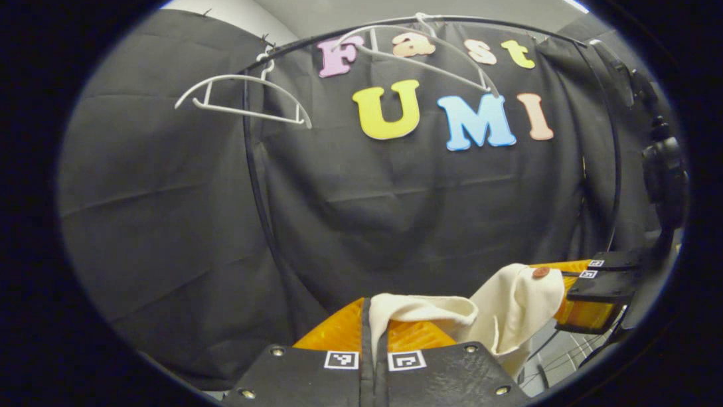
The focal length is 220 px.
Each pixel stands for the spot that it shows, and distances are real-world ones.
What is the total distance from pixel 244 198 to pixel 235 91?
617 mm

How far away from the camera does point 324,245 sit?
928 mm

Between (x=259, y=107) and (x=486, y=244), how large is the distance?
1.369m

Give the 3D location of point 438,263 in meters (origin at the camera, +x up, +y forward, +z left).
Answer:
(-0.300, 0.852, -0.333)

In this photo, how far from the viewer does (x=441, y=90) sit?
806 mm

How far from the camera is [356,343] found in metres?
0.082

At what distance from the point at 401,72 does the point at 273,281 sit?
129.8 centimetres

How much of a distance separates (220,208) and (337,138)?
599mm

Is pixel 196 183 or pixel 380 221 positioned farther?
pixel 380 221

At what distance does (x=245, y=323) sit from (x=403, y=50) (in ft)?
5.594

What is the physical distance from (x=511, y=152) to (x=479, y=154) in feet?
0.542

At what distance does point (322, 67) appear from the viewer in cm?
92.9

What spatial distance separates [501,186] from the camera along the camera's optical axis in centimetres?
76.0

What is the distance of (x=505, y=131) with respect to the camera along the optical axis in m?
0.740

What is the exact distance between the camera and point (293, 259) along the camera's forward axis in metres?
0.966

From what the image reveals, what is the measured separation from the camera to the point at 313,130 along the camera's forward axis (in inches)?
35.42

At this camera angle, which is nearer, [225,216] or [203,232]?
[203,232]

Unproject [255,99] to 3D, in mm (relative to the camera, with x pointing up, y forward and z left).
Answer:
(634, 926, 588)

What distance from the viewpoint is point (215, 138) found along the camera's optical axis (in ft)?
2.282

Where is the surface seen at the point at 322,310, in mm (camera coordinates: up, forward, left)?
(-667, 1018, 220)
